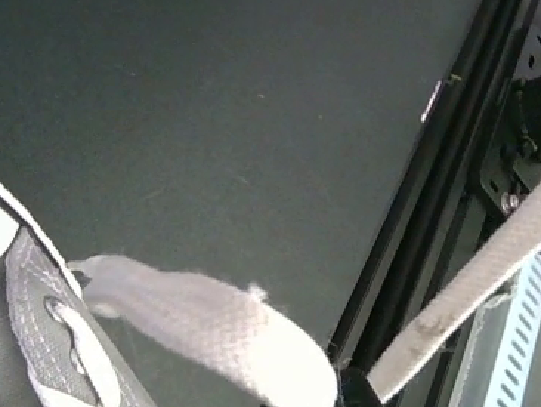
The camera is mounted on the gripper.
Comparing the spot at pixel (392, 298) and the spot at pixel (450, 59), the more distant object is the spot at pixel (450, 59).
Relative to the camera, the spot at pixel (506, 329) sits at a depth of 15.1 inches.
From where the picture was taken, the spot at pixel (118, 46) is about 10.0 inches away.
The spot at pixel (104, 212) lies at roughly 9.4 inches from the camera.
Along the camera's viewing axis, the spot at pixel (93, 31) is 9.8 inches out.
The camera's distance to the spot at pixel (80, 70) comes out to 9.6 inches.
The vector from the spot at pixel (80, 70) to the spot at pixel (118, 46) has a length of 0.9 inches.
